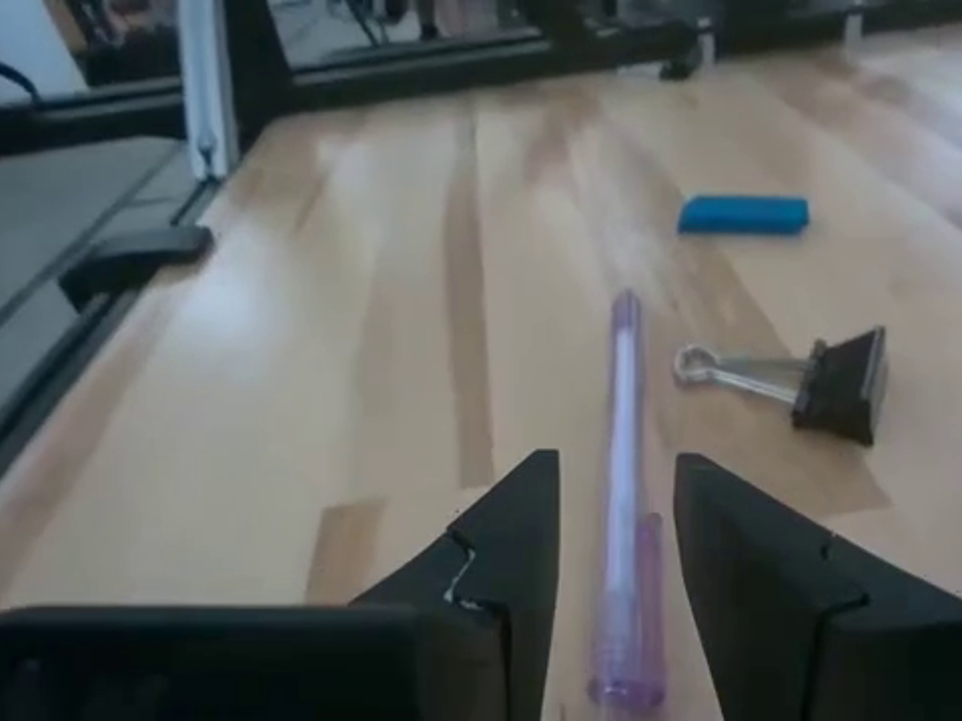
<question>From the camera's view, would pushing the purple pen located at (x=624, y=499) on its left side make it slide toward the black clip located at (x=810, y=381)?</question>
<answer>Yes.</answer>
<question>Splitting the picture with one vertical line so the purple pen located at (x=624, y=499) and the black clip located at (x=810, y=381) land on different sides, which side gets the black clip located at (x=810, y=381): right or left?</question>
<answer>Right.</answer>
